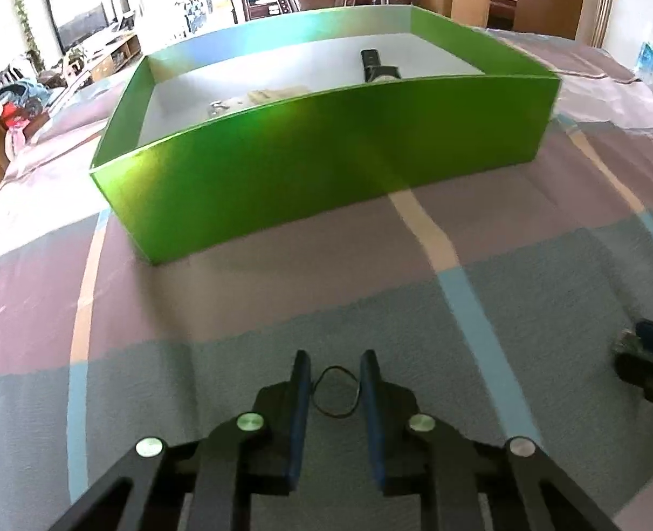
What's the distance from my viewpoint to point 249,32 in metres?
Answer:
0.250 m
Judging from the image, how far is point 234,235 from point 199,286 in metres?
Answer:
0.034 m
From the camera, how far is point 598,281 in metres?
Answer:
0.147 m
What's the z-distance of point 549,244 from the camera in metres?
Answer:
0.164 m
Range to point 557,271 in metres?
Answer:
0.154 m
